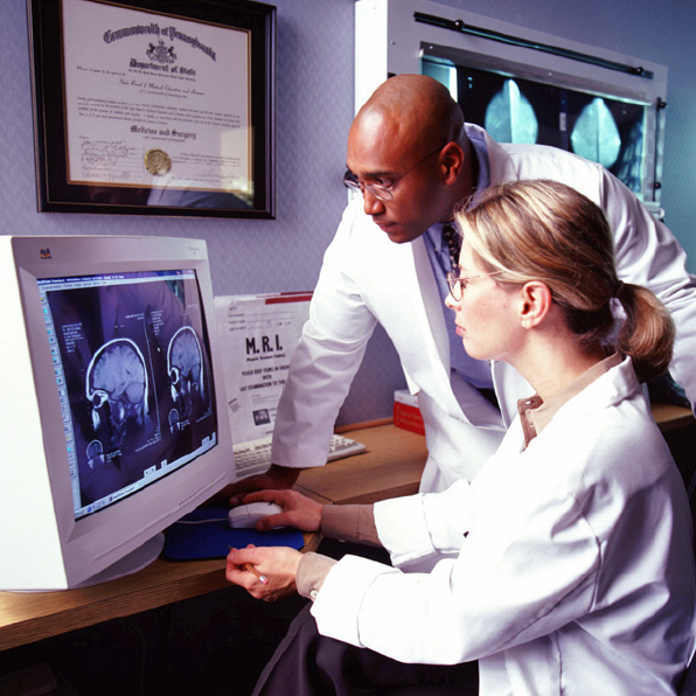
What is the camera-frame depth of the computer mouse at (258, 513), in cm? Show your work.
Opposite edges: (228, 519), (281, 510)
True size parallel to the image plane ≈ 10.5 cm
Size in pixels = √((281 - 228)² + (519 - 510)²) = 54 px
Focal length ≈ 680 px
Distance from the camera = focal length × true size / size in pixels = 680 × 10.5 / 54 = 132.2 cm
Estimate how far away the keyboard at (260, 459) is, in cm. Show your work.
Opposite edges: (235, 468), (362, 444)
True size parallel to the image plane ≈ 34.8 cm
Size in pixels = √((362 - 235)² + (468 - 444)²) = 129 px
Distance from the camera = focal length × true size / size in pixels = 680 × 34.8 / 129 = 183.4 cm
